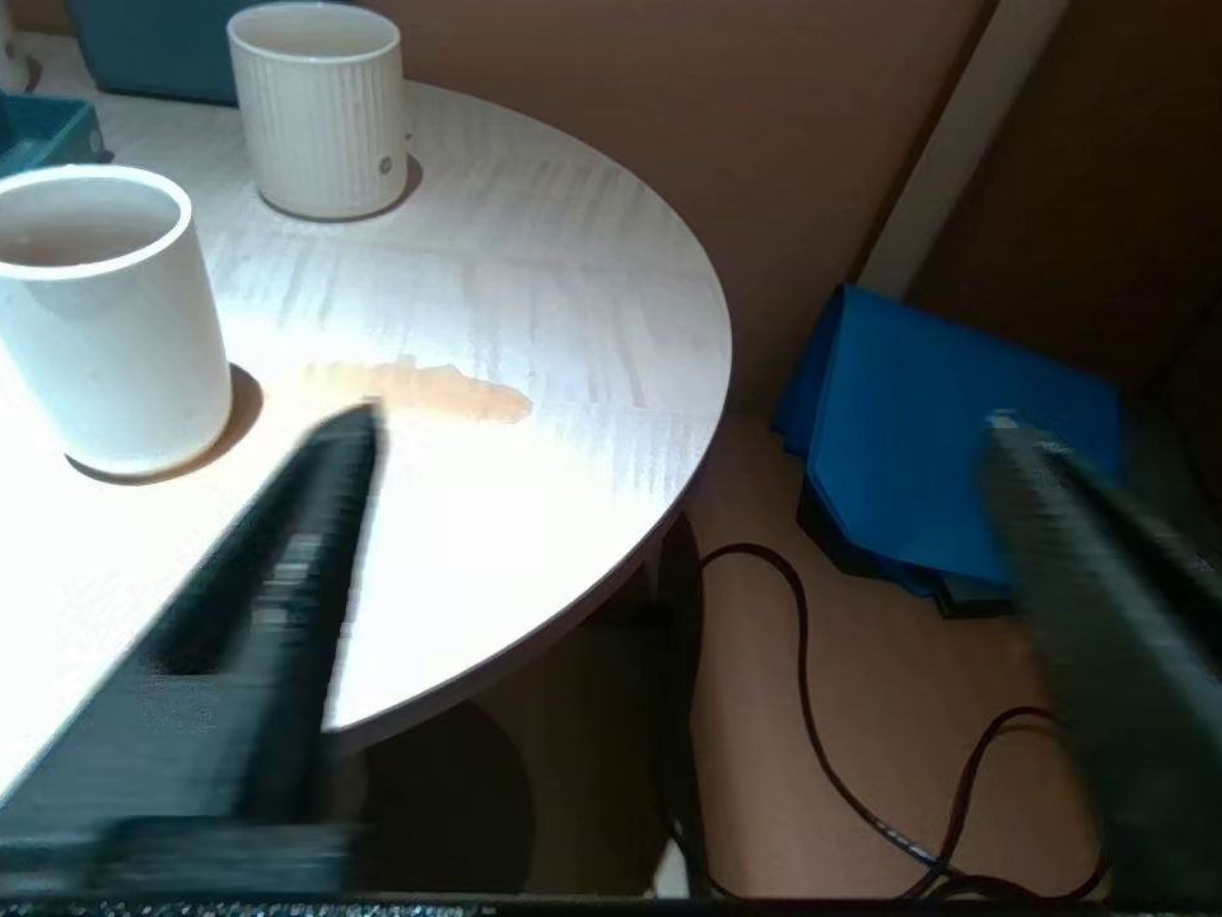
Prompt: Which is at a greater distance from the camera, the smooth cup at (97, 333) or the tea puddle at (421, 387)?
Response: The tea puddle

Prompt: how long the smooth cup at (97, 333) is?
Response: 11.5 centimetres

